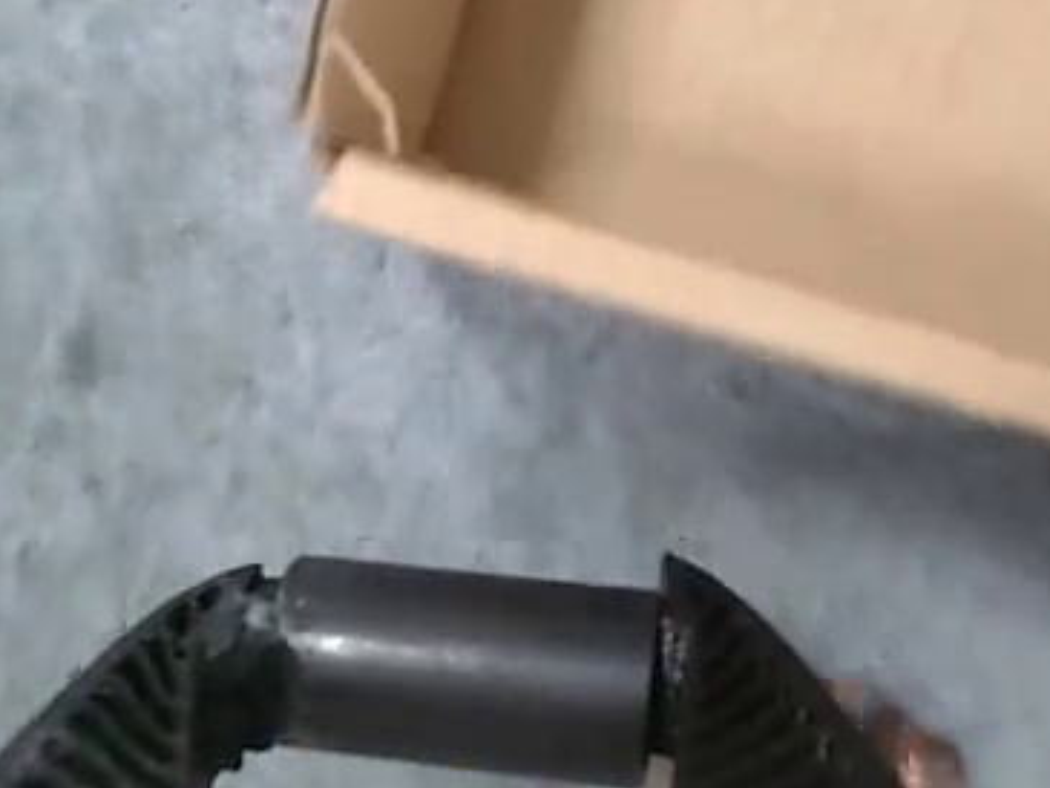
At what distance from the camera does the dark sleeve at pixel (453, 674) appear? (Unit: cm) Roughly 11.3cm
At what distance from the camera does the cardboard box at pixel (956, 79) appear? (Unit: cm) Roughly 14.1cm
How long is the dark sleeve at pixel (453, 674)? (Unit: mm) Roughly 32mm
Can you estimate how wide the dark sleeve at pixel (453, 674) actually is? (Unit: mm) Roughly 17mm
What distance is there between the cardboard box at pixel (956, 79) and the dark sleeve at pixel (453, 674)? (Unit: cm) Roughly 8.5cm
